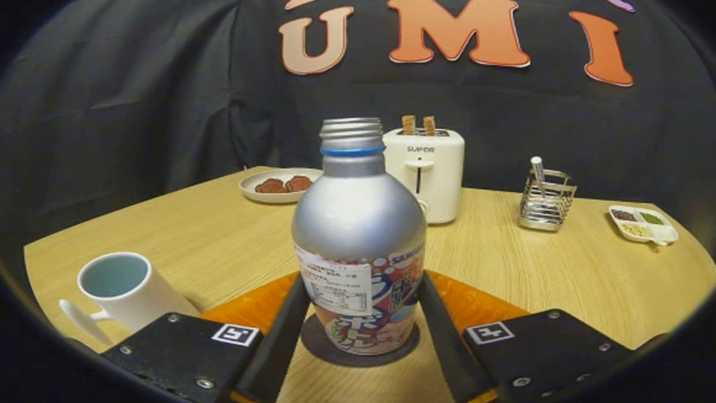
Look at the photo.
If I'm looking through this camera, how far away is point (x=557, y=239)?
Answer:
0.336 metres
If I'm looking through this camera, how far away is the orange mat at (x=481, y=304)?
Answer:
0.104 metres
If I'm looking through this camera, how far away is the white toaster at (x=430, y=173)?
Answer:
0.396 metres
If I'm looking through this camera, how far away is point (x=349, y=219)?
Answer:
0.103 metres
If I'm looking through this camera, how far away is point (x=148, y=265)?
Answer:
0.161 metres
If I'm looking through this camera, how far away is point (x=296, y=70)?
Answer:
0.805 metres
